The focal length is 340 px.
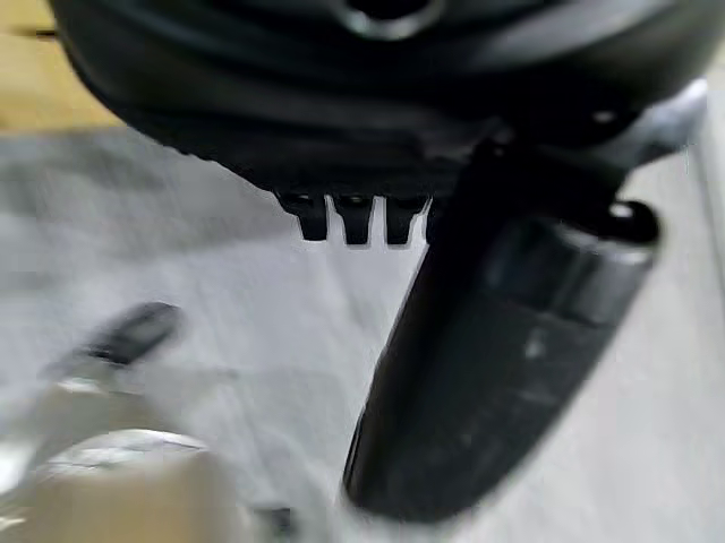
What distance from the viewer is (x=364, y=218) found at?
137 mm

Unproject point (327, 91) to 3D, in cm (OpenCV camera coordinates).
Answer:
(-0.7, -2.7, 4.8)

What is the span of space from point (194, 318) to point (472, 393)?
2.002 feet

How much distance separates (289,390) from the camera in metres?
0.63

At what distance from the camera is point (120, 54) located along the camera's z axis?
4.6cm

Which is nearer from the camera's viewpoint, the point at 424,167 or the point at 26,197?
the point at 424,167

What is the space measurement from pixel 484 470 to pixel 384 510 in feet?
0.10

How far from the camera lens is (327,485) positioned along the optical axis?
64.8 cm

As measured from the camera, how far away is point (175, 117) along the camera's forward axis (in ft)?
0.18

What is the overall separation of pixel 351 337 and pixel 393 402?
62.4cm

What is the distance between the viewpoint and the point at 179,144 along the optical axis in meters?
0.06

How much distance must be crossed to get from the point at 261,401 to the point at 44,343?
1.059ft

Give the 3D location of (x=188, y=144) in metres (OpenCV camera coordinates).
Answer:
(-0.035, -0.026, 0.063)

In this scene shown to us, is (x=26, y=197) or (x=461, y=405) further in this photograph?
(x=26, y=197)

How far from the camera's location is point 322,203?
12.4cm

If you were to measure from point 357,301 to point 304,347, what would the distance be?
140mm

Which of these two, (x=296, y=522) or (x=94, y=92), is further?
(x=296, y=522)

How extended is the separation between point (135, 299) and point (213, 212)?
7.35 inches

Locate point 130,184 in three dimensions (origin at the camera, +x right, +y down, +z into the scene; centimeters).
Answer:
(-39.9, -16.2, 55.3)

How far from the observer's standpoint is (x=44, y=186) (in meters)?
0.51

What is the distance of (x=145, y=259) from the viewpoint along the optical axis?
0.56 m
